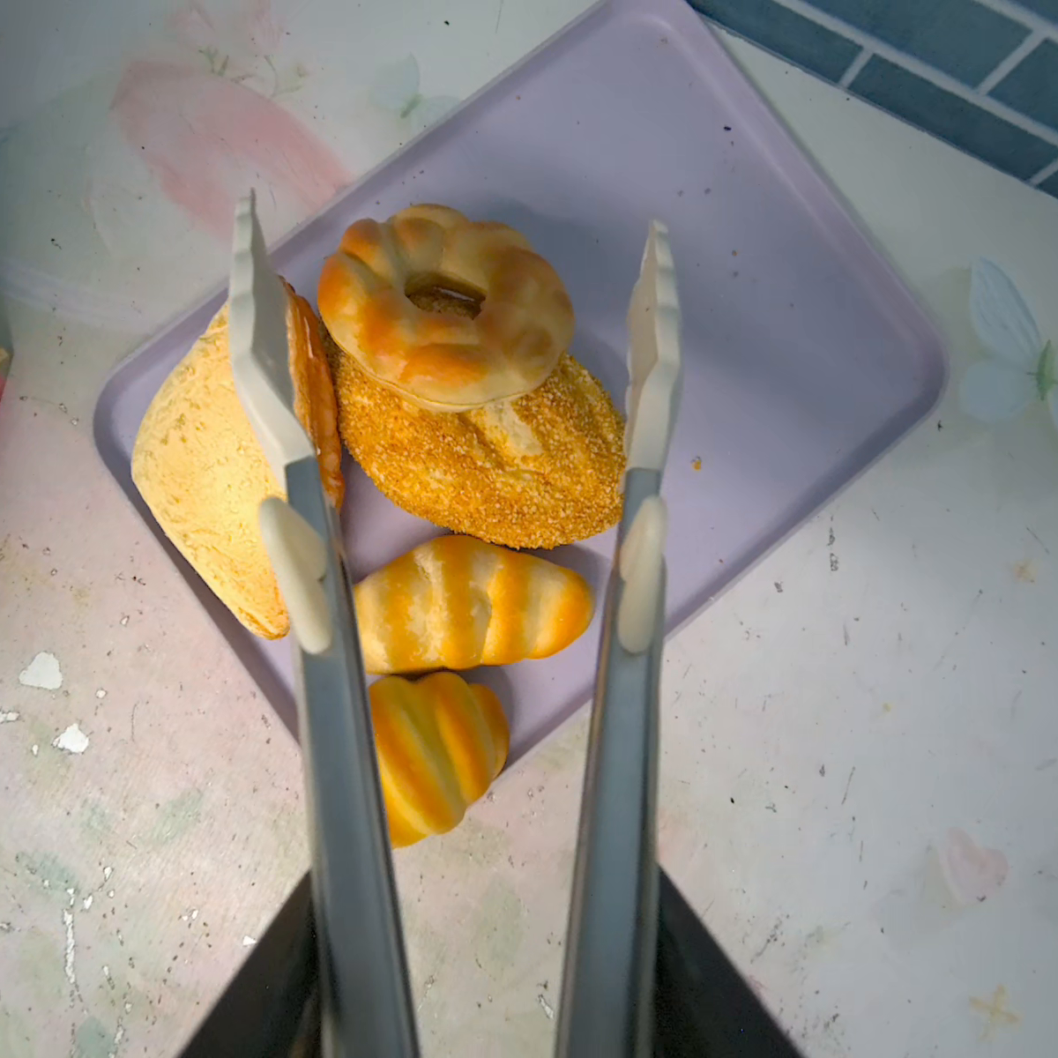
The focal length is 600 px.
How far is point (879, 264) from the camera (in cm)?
31.6
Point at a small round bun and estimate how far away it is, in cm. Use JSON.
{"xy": [456, 361], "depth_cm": 22.3}
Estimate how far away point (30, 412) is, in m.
0.308
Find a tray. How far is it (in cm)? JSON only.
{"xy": [627, 126], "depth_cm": 31.7}
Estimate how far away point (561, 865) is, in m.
0.301
